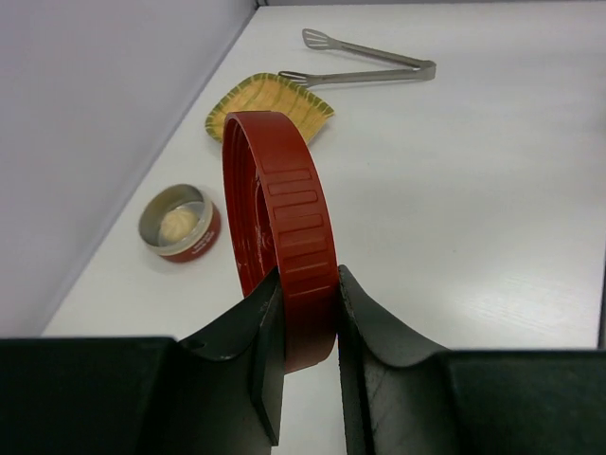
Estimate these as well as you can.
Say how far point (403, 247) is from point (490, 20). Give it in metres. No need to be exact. Somewhere around 0.46 m.
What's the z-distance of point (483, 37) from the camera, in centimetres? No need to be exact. It's about 63 cm away.
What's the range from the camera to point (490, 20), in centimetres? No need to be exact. Roughly 64 cm from the viewpoint.
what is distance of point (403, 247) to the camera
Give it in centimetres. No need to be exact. I'd say 48 cm.
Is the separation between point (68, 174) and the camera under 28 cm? no
